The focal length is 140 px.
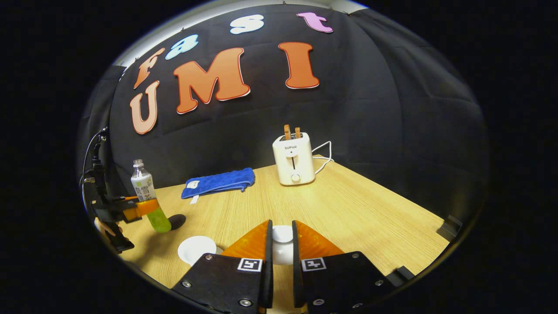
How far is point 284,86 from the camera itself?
56.8 centimetres

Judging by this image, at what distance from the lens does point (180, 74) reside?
43.9cm

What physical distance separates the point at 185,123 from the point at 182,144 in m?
0.12

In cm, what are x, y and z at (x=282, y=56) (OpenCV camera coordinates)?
(1.4, -57.1, 50.2)

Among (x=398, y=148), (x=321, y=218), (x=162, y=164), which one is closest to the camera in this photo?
(x=321, y=218)

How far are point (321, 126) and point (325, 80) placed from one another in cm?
27.3

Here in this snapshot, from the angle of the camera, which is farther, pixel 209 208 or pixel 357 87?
pixel 357 87

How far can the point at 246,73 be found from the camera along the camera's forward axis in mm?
516

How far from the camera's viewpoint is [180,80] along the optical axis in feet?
1.48

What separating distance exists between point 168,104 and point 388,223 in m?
0.95

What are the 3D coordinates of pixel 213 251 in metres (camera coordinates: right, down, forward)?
(-0.103, 0.160, 0.156)

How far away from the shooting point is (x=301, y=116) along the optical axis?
2.085 ft

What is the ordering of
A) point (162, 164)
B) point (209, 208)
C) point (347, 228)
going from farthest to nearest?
point (162, 164) > point (209, 208) > point (347, 228)

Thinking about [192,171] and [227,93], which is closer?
[227,93]

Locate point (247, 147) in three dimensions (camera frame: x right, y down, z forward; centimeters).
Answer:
(-15.2, -6.9, 64.9)

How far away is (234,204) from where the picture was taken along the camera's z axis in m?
0.41

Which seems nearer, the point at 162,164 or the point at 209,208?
the point at 209,208

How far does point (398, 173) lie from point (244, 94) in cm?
84.8

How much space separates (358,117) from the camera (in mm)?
589

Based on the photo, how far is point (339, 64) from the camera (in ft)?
1.72

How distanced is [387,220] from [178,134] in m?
0.86

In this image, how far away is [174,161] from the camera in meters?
0.60

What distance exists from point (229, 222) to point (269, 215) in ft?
0.35
